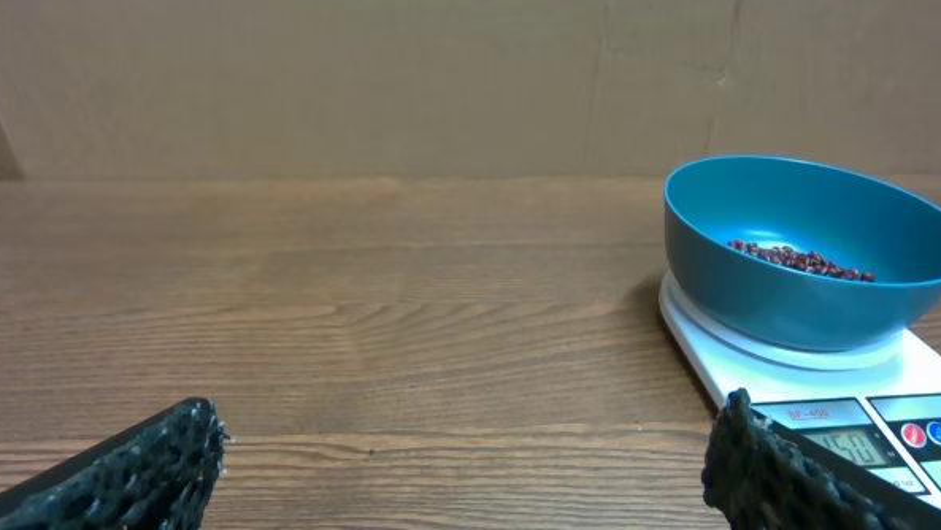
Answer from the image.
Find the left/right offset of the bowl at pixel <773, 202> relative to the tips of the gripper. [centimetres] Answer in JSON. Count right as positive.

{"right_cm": 22.9}

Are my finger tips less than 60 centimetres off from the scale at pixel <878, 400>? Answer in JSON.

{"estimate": true}

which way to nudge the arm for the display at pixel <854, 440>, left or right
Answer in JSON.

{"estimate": "right"}

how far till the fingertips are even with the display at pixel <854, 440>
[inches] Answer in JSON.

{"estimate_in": 4.9}

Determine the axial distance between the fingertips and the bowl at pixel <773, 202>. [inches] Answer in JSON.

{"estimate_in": 11.6}

